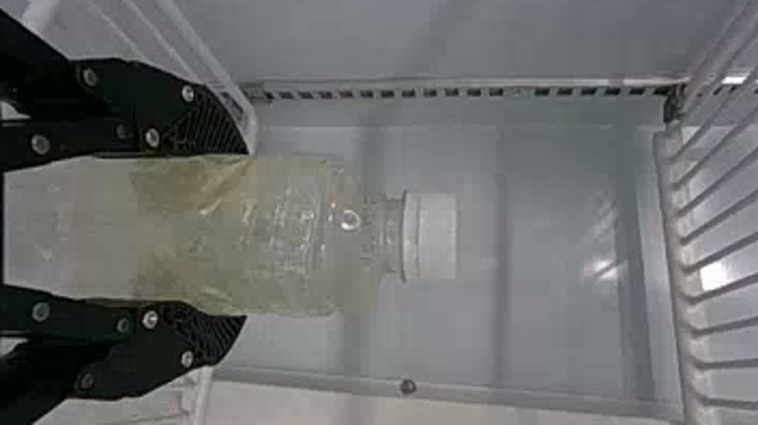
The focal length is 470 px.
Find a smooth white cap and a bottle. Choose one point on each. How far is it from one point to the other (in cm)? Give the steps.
Smooth white cap: at (428, 209), depth: about 15.4 cm
Bottle: at (239, 235), depth: about 14.1 cm
Gap in the image plane: about 5.8 cm
Depth gap = 15.4 - 14.1 = 1.3 cm
Straight-line distance = sqrt(gap in the image plane^2 + depth gap^2) = sqrt(5.8^2 + 1.3^2) = 5.9 cm
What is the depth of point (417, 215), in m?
0.153
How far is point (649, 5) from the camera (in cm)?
22.4
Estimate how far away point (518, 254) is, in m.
0.306
